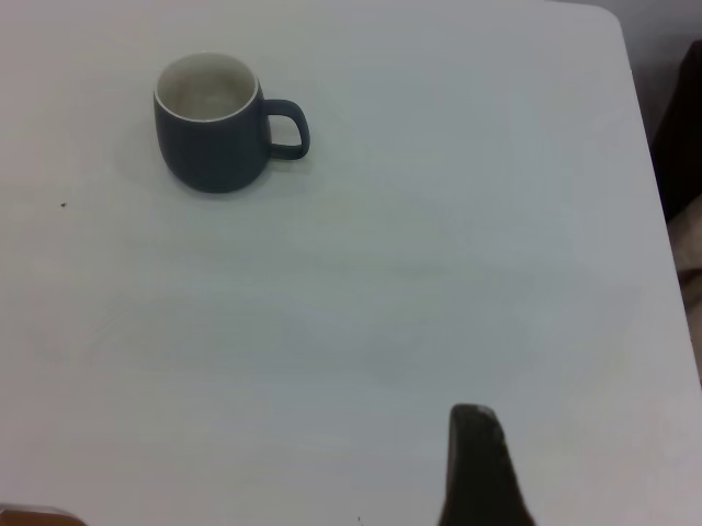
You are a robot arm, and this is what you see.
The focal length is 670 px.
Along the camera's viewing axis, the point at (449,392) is 48 cm out.
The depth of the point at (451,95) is 62 cm.
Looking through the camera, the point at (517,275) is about 53 cm away.
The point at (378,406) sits 47 cm from the camera.
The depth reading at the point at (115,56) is 63 cm.
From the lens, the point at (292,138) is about 59 cm away.
